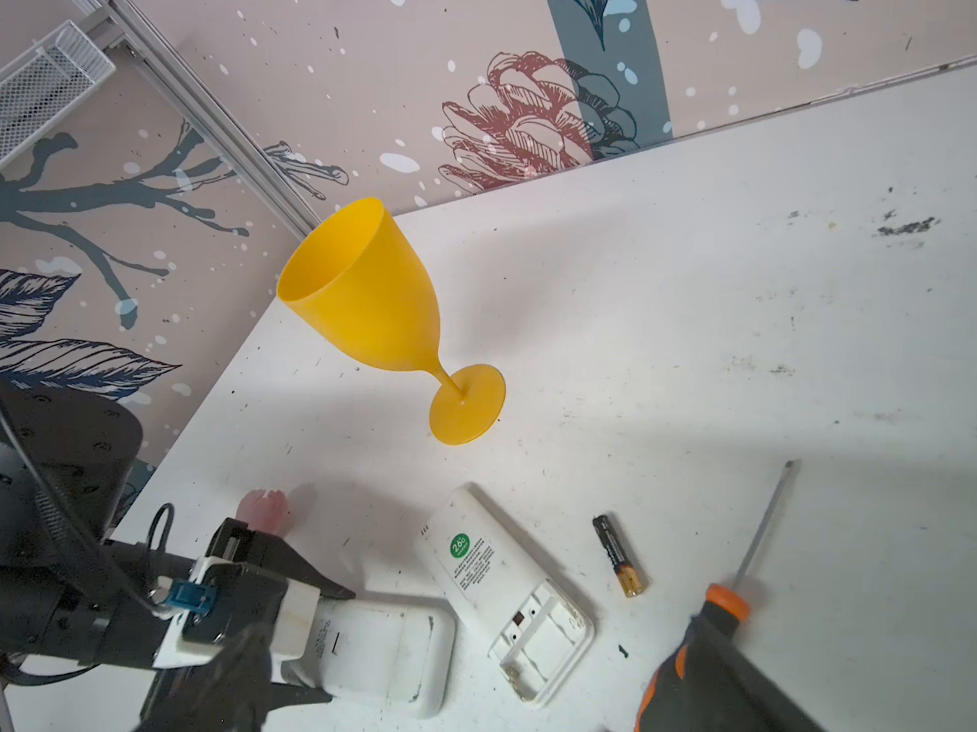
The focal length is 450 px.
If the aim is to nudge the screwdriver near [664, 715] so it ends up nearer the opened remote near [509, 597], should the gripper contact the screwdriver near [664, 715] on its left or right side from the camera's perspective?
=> right
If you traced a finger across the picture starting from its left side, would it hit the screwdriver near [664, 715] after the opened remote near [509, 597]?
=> yes
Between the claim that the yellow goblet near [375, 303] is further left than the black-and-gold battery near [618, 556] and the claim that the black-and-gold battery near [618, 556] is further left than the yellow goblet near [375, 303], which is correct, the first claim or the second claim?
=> the first claim
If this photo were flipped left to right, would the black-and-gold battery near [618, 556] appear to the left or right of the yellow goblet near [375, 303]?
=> left
